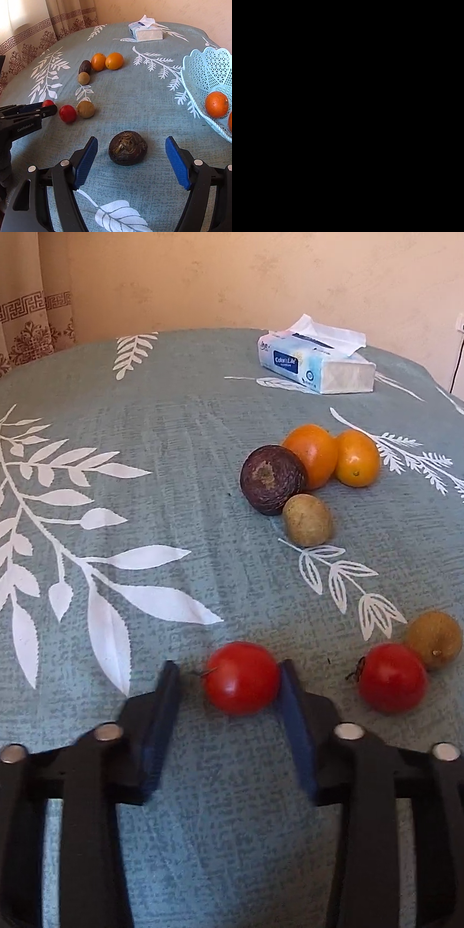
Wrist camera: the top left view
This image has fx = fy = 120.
Can I get the width of the dark brown fruit at column 128, row 150 (millimetres)? ~40 mm.
Tell me how far into the scene the light blue lattice basket at column 191, row 76 sits, measured from the camera. Use millimetres. ~174 mm.
